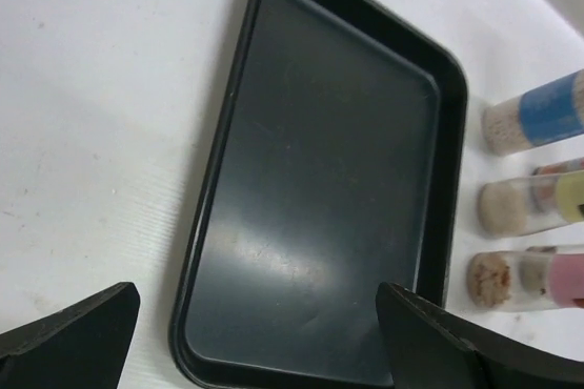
What's the spacing between the jaw tips and the yellow-capped bottle at (x=519, y=206) in inches? Number only. 14.3
Need the left-right offset of the tray at (x=329, y=196) wrt the fingertips. Use inches. right: 2.2
Please estimate how far the tray at (x=329, y=196) lies ahead of the gripper tips along its pointing axis. Use inches. Number only. 6.7
How far in the gripper's pointing direction does the cap at (x=579, y=277) lie beyond the fingertips in inches? Number only. 4.4
Can you confirm the cap at (x=579, y=277) lies to the right of the end effector? Yes
